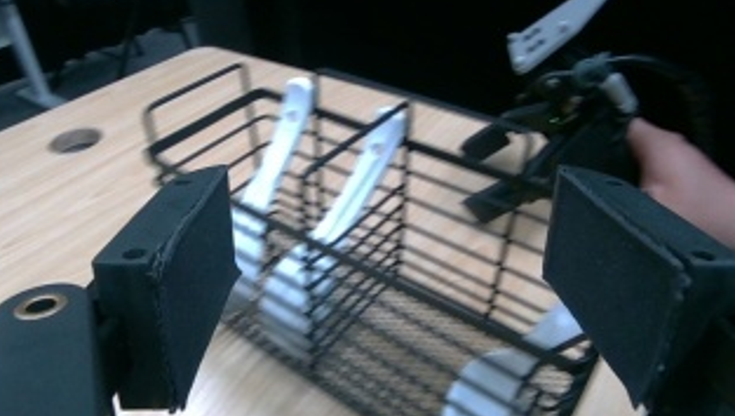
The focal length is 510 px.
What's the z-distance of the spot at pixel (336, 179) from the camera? 45 centimeters.
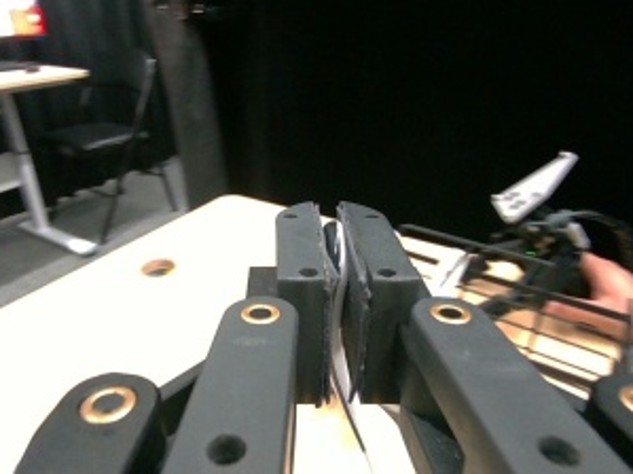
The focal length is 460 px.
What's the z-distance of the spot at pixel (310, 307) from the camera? 8 centimeters.
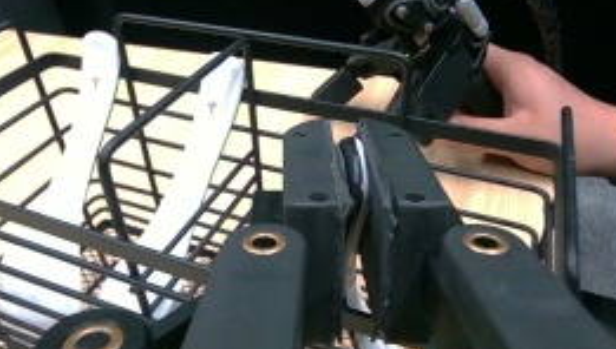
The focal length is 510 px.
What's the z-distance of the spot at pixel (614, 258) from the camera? 112 centimeters.
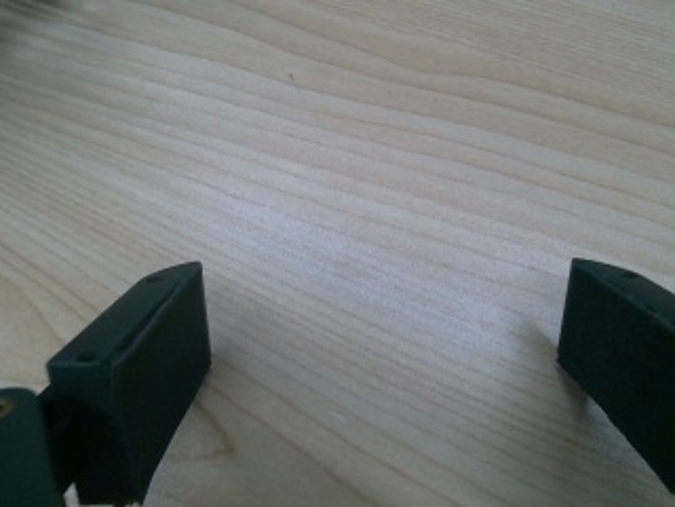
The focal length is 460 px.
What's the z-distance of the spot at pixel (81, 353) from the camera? 7 centimeters.
